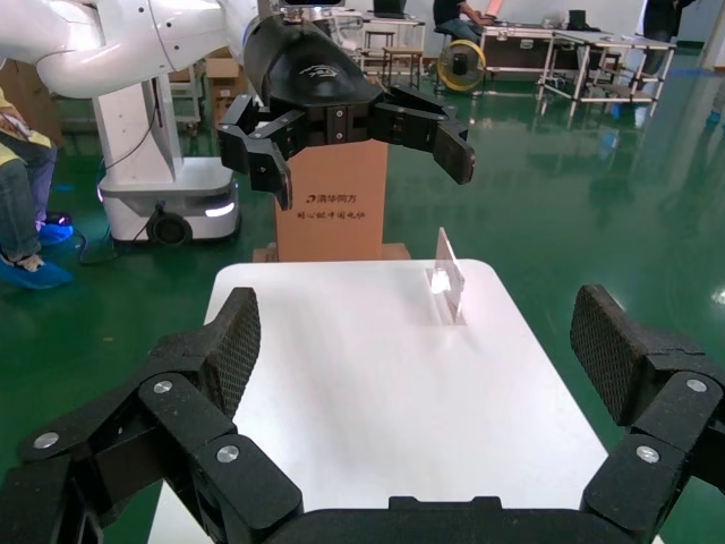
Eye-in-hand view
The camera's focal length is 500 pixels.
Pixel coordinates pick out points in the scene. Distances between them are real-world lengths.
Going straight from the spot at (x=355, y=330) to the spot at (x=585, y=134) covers 3.7 metres.
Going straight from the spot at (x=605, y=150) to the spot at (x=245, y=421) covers 3.7 metres.
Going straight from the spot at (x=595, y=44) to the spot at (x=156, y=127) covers 3.7 metres.
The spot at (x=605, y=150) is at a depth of 3.6 metres.
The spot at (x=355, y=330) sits 0.8 metres from the camera.
